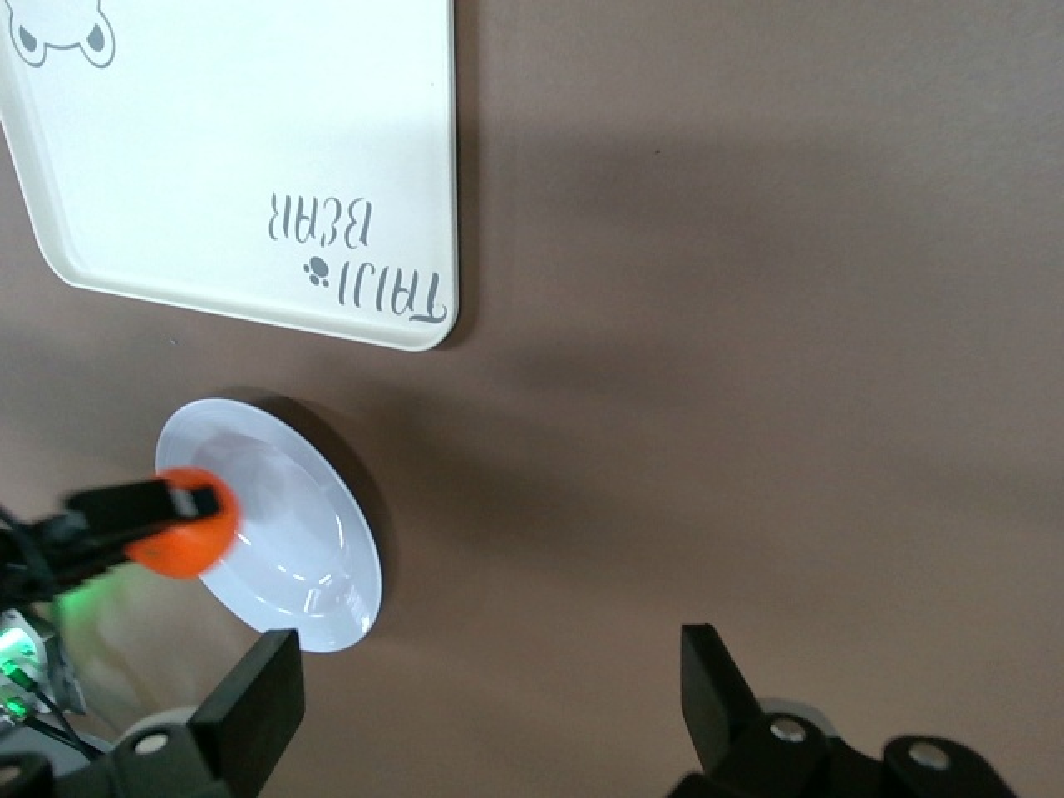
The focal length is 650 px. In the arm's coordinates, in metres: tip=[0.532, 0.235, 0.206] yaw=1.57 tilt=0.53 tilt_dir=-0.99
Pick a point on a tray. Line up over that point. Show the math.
Tray: at (241, 158)
Where the gripper would land: (684, 375)
Gap right in the image ~ -0.285 m
Gap up in the image ~ 0.106 m
Image right, in the arm's axes = (cos(yaw), sin(yaw)) = (cos(1.57), sin(1.57)) = (0.001, 1.000)
Image up, in the arm's axes = (-sin(yaw), cos(yaw)) = (-1.000, 0.001)
Move = gap right * image right + gap up * image up = -0.285 * (0.001, 1.000) + 0.106 * (-1.000, 0.001) = (-0.106, -0.285) m
Target = tip + move = (0.532, 0.235) + (-0.106, -0.285) = (0.426, -0.050) m
Length of the move = sqrt((-0.106)**2 + (-0.285)**2) = 0.304 m
Lined up before moving (within 0.02 m)? 0.304 >= 0.02, so no
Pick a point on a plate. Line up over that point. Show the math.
Plate: at (301, 569)
Where the gripper would land: (684, 375)
Gap right in the image ~ -0.289 m
Gap up in the image ~ -0.204 m
Image right, in the arm's axes = (cos(yaw), sin(yaw)) = (cos(1.57), sin(1.57)) = (0.001, 1.000)
Image up, in the arm's axes = (-sin(yaw), cos(yaw)) = (-1.000, 0.001)
Move = gap right * image right + gap up * image up = -0.289 * (0.001, 1.000) + (-0.204) * (-1.000, 0.001) = (0.204, -0.289) m
Target = tip + move = (0.532, 0.235) + (0.204, -0.289) = (0.736, -0.054) m
Length of the move = sqrt(0.204**2 + (-0.289)**2) = 0.354 m
Lined up before moving (within 0.02 m)? 0.354 >= 0.02, so no
